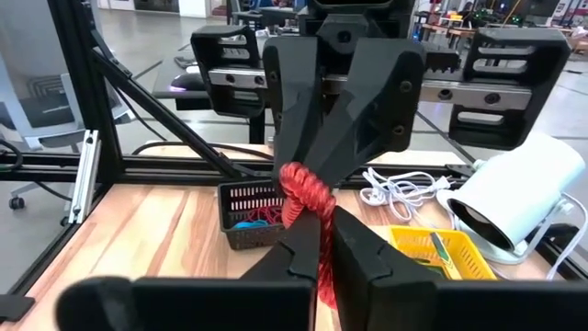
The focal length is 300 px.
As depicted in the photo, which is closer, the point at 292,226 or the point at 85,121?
the point at 292,226

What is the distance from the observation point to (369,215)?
1.734 ft

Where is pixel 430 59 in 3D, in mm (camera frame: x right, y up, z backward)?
(65, 51, -141)

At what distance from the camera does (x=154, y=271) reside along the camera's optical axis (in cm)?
39.3

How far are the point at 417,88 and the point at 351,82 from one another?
30 millimetres

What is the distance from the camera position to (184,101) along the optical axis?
86.0 centimetres

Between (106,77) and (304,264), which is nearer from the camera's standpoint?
(304,264)

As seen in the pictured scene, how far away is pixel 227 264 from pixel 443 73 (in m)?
0.364

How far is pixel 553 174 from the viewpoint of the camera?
406 millimetres

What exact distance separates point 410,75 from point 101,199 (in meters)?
0.551

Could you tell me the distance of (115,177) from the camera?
0.546m

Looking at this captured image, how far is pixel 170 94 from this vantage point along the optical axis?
845mm

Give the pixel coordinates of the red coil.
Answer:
(310,190)

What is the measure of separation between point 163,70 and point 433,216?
0.947 meters

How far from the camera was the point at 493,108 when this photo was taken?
0.458 ft

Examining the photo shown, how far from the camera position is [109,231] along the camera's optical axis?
44.9 cm

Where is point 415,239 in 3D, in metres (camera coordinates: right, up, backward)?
(0.172, -0.104, -0.421)

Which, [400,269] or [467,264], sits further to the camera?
[467,264]
